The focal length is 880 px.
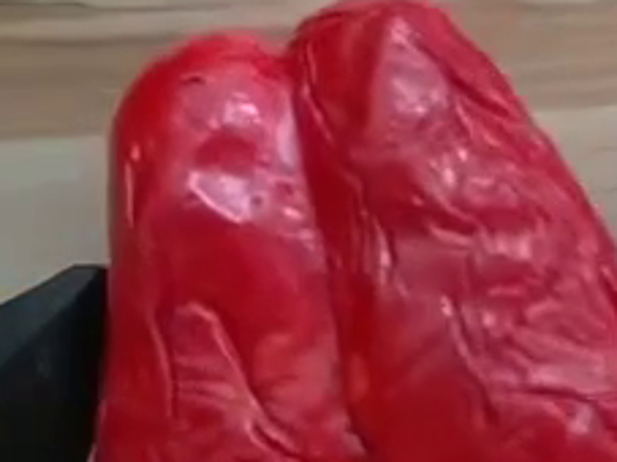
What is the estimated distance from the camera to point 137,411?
9.0 centimetres

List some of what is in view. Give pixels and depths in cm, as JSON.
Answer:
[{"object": "red pepper", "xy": [392, 338], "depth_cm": 8.8}]

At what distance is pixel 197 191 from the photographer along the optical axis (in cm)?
9.3

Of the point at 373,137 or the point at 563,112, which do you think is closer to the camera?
the point at 373,137

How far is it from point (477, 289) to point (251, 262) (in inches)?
0.91

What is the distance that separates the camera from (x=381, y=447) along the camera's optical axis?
0.09 m

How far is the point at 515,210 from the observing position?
0.296ft

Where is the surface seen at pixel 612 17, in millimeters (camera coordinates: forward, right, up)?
(136, 49, 34)

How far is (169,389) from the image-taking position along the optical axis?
89 millimetres

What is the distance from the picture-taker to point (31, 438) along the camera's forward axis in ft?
0.29

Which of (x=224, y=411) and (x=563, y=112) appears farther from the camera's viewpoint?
(x=563, y=112)

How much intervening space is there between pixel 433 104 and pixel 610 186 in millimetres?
56

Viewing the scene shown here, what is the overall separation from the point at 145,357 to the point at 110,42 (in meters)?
0.07

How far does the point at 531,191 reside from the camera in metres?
0.09

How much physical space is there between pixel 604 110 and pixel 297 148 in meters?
0.06

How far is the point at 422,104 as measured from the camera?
9.3 centimetres

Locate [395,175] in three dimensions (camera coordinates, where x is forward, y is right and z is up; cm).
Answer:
(9.1, 0.9, 0.6)
